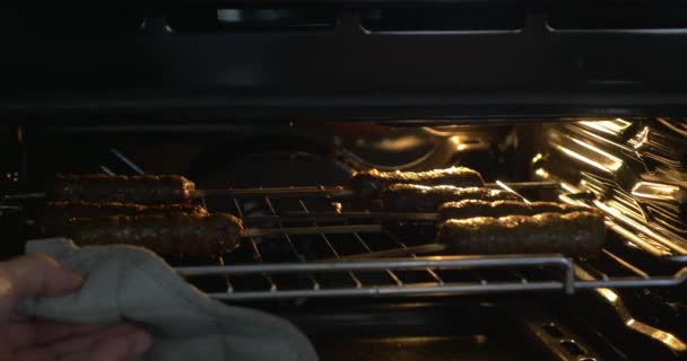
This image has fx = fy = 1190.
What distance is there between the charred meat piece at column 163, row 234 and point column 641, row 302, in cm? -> 33.5 cm
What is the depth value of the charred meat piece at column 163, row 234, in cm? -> 82.8 cm
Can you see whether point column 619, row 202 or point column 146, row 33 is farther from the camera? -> point column 619, row 202
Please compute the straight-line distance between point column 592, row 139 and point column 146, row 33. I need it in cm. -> 37.5 cm
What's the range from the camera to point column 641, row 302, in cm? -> 82.3 cm
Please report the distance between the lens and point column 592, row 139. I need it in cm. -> 89.1 cm
